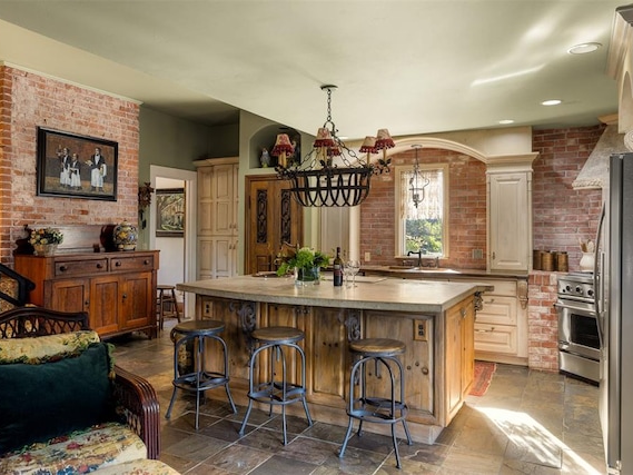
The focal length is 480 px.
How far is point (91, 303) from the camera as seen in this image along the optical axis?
205 inches

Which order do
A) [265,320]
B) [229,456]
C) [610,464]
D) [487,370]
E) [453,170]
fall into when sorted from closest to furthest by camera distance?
[610,464], [229,456], [265,320], [487,370], [453,170]

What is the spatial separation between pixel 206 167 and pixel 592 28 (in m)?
5.72

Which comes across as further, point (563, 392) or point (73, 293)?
point (73, 293)

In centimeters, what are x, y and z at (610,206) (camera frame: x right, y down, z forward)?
(150, -16, 245)

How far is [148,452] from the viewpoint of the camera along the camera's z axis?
6.96 feet

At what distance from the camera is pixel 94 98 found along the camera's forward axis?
18.8ft

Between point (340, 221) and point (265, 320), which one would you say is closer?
point (265, 320)

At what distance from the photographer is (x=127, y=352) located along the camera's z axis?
5.44 meters

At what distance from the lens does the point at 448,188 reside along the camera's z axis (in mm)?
5971

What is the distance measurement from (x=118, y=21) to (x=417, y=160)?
4.28 m

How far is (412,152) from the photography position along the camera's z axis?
6.20 metres

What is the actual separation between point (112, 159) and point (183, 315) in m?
2.79

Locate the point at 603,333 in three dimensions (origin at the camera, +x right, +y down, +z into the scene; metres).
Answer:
(1.60, 0.53, 2.67)

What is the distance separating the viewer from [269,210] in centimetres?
653

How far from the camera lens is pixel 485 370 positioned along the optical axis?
489 centimetres

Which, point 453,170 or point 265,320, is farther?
point 453,170

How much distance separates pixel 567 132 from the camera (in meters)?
5.36

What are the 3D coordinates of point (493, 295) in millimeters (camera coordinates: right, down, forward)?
(1917, 627, 5196)

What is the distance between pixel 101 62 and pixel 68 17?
7.80ft

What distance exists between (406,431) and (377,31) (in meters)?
2.46

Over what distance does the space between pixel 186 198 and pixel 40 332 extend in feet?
16.2

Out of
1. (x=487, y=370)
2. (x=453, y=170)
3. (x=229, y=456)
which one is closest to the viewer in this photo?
(x=229, y=456)
